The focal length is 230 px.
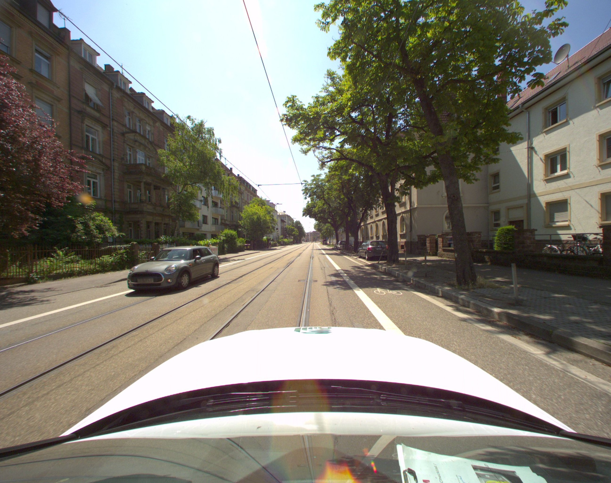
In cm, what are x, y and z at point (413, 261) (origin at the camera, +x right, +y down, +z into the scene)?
(585, 120, 1290)

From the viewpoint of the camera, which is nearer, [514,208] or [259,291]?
[259,291]

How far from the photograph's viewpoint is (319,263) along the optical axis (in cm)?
1484

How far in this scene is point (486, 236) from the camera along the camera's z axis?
19.1m

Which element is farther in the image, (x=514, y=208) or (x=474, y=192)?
(x=474, y=192)

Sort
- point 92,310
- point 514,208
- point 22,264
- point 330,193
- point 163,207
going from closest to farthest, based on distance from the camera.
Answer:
point 92,310 < point 22,264 < point 514,208 < point 163,207 < point 330,193

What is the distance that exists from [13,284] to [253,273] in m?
8.69

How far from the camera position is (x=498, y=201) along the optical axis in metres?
18.2

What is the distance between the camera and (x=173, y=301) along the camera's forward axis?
619 centimetres

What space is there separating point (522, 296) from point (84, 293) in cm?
1308

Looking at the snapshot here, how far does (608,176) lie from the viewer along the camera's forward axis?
1139cm

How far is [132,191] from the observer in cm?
2186

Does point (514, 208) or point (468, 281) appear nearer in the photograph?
point (468, 281)

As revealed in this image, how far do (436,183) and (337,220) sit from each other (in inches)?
1026

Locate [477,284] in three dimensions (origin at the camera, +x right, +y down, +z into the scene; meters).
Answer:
(4.76, 1.23, 6.48)

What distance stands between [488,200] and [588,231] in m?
13.4

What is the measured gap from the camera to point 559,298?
199 inches

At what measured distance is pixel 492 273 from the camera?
8.41 meters

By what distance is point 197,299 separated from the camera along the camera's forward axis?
6.44 meters

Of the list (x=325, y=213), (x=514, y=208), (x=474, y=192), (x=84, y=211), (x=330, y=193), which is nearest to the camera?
(x=84, y=211)

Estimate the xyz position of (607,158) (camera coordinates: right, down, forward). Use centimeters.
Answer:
(1504, -408, 1155)

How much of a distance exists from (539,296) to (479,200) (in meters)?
17.0

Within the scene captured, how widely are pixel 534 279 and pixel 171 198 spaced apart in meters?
27.3
